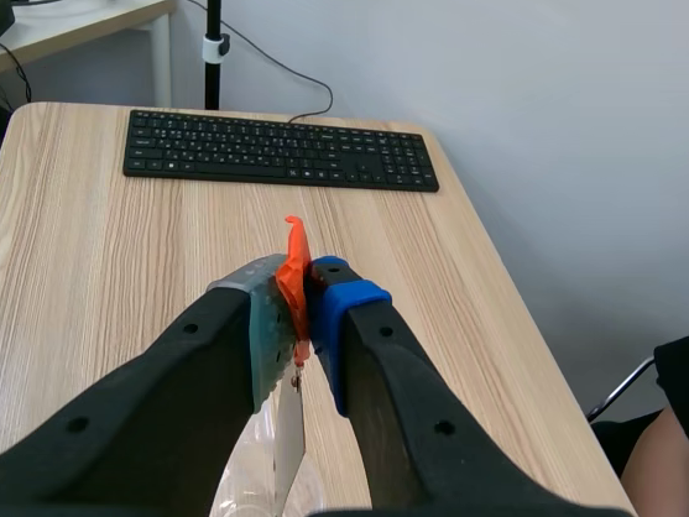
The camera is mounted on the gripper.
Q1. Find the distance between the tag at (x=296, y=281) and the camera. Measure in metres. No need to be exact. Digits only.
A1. 0.12

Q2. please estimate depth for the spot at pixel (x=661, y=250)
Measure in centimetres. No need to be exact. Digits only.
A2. 72

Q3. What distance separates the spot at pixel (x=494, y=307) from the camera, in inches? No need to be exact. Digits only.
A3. 23

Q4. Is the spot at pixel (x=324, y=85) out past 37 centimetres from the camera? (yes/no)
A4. yes

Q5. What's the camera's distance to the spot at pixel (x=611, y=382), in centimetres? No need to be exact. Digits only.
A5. 91

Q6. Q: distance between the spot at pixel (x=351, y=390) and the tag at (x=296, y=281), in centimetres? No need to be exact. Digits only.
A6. 3

